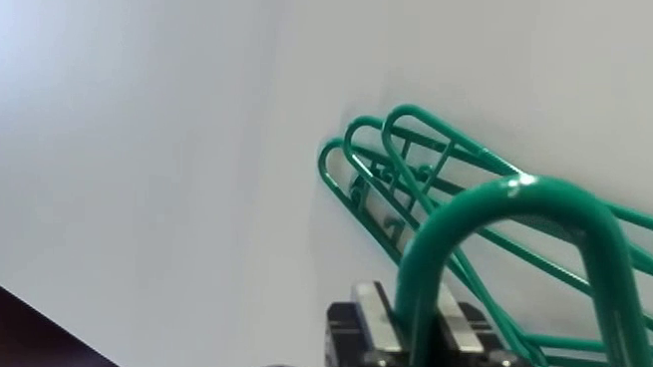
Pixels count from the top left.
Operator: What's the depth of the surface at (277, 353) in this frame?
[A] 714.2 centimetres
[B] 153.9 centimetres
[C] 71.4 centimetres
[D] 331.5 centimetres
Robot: C
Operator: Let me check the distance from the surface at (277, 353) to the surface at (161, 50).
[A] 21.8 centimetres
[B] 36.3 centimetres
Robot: B
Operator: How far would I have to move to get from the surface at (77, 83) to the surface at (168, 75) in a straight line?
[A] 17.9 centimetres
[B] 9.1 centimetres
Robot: A
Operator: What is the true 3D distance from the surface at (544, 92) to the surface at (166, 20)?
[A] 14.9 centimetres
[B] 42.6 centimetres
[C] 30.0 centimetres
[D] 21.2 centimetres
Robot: B
